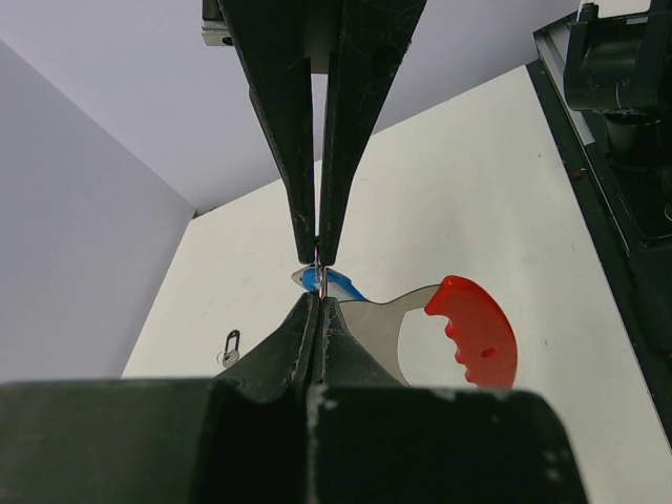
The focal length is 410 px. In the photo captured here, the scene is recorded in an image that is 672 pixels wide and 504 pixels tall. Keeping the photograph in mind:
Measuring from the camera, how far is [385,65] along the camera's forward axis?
4.35 inches

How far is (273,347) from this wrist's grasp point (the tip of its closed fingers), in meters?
0.05

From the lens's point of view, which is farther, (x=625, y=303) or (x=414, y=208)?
(x=414, y=208)

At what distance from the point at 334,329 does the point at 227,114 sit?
2.375ft

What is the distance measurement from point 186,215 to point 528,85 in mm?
713

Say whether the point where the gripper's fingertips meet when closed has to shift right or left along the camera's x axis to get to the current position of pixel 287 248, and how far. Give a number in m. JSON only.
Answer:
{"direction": "left", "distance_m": 0.066}

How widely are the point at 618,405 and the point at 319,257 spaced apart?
0.27m

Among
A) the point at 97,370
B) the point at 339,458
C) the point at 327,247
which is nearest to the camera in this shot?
the point at 339,458

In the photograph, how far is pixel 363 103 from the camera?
11.7cm

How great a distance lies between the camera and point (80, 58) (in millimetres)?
691

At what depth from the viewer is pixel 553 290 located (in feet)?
1.19

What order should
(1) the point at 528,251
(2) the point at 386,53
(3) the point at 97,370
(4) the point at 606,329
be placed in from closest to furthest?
(2) the point at 386,53, (4) the point at 606,329, (1) the point at 528,251, (3) the point at 97,370

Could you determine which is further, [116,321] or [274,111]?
[116,321]

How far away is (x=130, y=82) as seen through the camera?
71.7 centimetres

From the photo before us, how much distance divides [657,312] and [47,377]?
2.438 ft

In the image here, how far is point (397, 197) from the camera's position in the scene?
555mm

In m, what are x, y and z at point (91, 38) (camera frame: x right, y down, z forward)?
(-0.393, -0.355, 0.662)

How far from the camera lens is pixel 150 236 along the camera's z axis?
82.5 cm

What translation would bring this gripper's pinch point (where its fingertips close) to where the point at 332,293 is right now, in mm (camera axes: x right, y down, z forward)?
(4, -3, 15)

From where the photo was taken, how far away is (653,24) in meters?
0.27

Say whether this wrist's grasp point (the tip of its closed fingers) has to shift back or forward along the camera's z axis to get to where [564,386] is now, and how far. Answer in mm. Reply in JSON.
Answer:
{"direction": "forward", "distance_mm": 163}

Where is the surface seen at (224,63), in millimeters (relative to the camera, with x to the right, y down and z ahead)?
(-180, -317, 674)

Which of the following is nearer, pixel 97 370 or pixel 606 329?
pixel 606 329

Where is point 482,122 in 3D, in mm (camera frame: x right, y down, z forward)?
(198, -179, 548)

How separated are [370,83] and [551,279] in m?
0.32

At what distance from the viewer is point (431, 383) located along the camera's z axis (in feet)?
1.23

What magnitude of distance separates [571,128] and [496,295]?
228mm
